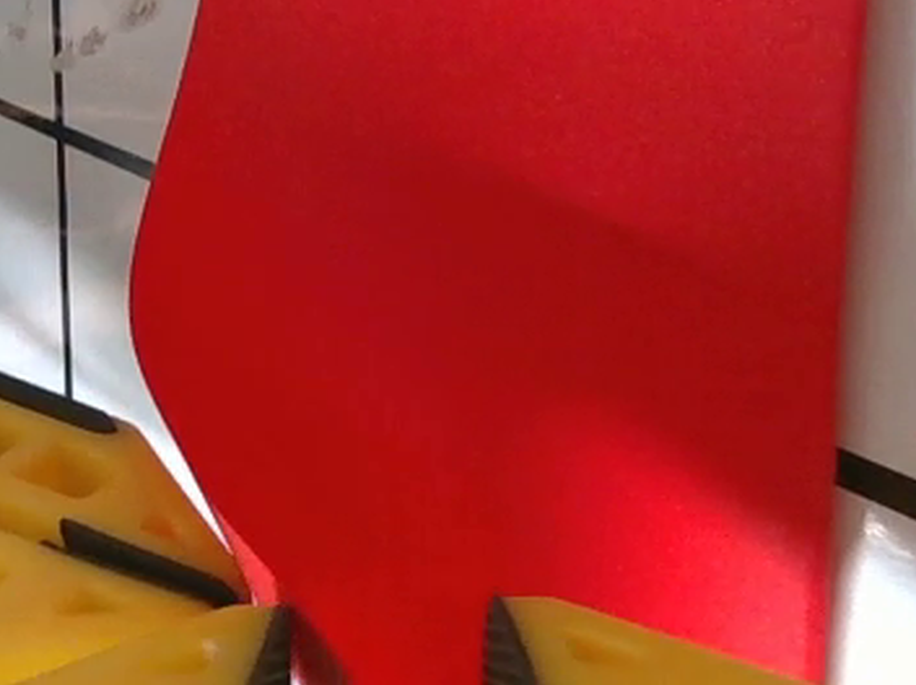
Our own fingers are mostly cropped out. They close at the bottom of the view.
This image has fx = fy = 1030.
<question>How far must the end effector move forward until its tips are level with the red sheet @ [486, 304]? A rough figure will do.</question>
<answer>5 centimeters</answer>
